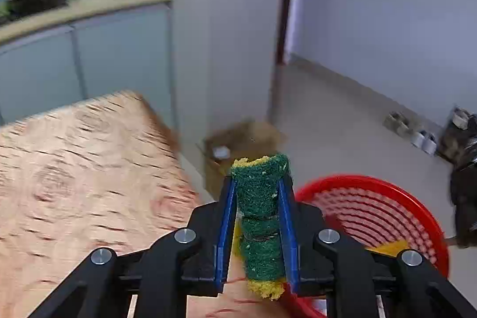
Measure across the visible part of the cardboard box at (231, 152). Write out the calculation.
True span: about 34.1 cm
Edge pixels: (204, 174), (269, 124)
Span in pixels = sqrt((269 - 204)^2 + (174 - 124)^2) = 82 px
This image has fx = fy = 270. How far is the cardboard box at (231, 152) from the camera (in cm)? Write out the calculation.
Distance from the camera = focal length * true span / span in pixels = 270 * 34.1 / 82 = 112.3 cm
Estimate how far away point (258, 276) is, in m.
0.107
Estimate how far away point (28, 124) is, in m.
0.337
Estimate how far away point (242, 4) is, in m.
0.843
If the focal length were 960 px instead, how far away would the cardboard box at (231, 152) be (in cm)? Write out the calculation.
Distance from the camera = focal length * true span / span in pixels = 960 * 34.1 / 82 = 399.2 cm
